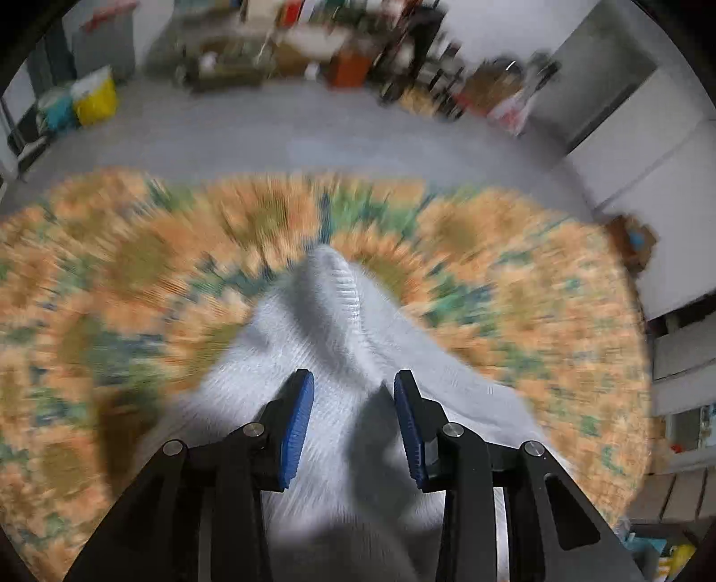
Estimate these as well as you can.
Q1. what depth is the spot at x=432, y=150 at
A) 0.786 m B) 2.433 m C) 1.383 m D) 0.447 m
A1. C)

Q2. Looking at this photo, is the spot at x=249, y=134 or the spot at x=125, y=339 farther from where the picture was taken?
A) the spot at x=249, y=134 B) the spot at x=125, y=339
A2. A)

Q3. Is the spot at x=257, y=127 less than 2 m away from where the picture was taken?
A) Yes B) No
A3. A)

